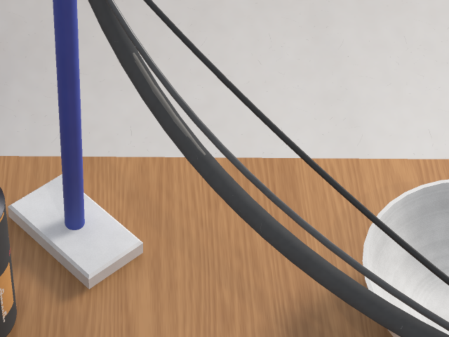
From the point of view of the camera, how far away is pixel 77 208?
2.715ft

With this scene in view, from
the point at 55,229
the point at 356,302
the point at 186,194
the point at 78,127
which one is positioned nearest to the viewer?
the point at 356,302

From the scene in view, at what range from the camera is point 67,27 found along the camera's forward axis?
708 mm

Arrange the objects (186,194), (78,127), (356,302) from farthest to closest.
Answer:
(186,194) > (78,127) > (356,302)

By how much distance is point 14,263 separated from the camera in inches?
32.92

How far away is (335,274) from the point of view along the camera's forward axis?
0.630 meters

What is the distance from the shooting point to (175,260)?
84.8 cm

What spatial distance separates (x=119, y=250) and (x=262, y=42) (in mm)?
1729

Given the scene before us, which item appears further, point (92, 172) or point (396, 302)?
point (92, 172)

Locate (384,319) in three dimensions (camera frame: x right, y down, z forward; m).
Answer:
(0.086, 0.081, 0.607)

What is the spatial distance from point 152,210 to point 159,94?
0.727 ft

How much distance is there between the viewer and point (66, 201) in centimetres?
82.4

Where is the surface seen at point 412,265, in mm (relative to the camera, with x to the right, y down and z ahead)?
(139, 72, 841)

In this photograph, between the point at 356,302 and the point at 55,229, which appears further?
the point at 55,229

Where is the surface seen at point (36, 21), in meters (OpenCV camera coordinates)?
(-0.417, -0.327, 2.521)

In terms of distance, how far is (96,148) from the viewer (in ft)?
7.381

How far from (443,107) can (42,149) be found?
0.845 m

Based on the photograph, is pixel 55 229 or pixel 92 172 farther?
pixel 92 172

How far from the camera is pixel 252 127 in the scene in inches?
91.42

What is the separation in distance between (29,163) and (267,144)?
1401 mm

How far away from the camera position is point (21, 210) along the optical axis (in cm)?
85.3

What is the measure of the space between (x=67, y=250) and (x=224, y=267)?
0.382 ft

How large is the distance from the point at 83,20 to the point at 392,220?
1.801 m
